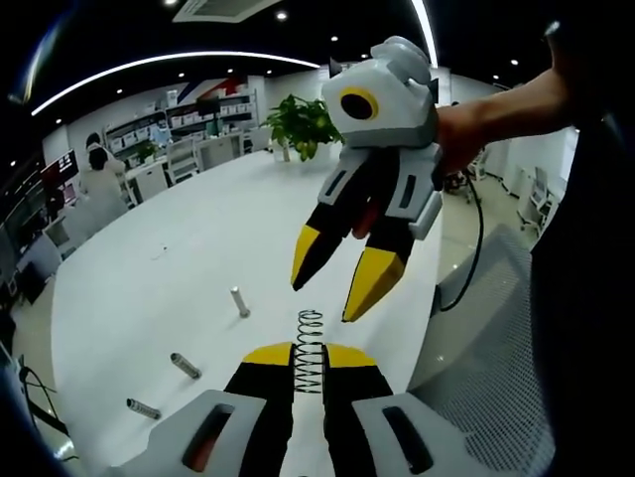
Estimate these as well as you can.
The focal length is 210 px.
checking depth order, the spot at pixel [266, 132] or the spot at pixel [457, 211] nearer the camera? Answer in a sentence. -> Of the spot at pixel [266, 132] and the spot at pixel [457, 211], nearest the camera position is the spot at pixel [266, 132].
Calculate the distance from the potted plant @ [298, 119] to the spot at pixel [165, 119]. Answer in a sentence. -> The actual distance between the potted plant @ [298, 119] and the spot at pixel [165, 119] is close to 17.1 feet.
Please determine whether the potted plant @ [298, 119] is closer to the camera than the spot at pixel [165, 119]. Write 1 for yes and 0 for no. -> 1
